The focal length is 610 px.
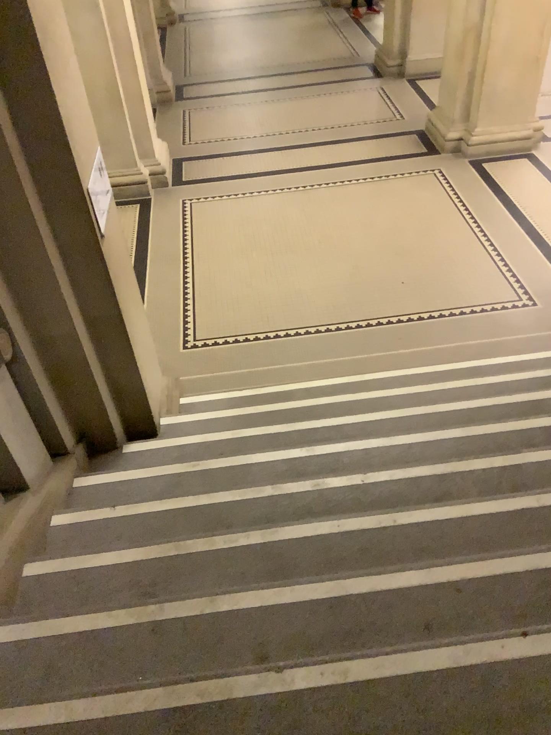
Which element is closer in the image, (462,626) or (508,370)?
(462,626)

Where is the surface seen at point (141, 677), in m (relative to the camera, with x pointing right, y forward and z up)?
(-0.39, 1.76, -0.92)

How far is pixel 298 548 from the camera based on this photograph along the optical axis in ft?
7.27

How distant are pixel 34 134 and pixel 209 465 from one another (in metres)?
1.63

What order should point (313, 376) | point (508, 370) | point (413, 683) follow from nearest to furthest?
point (413, 683) < point (508, 370) < point (313, 376)

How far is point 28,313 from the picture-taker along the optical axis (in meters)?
2.59

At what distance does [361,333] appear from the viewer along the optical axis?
180 inches

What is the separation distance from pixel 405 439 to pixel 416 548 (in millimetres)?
940

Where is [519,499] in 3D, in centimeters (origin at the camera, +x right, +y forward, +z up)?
(94, 232, -54)

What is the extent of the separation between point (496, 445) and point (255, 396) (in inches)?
61.8

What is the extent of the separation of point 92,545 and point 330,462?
1124 mm

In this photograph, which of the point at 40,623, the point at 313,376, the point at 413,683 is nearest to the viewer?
the point at 413,683

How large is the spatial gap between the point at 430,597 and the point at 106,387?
189cm

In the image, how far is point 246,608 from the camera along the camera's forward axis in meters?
1.88

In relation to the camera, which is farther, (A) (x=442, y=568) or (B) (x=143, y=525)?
(B) (x=143, y=525)

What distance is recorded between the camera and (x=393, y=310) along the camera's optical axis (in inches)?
186

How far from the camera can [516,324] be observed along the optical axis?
4.46 metres

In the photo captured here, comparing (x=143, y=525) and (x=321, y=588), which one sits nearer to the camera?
(x=321, y=588)

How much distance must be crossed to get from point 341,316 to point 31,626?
10.9ft

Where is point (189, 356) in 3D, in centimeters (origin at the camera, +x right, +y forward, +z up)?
(-63, 452, 3)

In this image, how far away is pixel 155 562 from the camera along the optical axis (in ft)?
7.16

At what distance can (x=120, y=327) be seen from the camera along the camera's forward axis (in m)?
3.06

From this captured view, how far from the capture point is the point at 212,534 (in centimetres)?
234
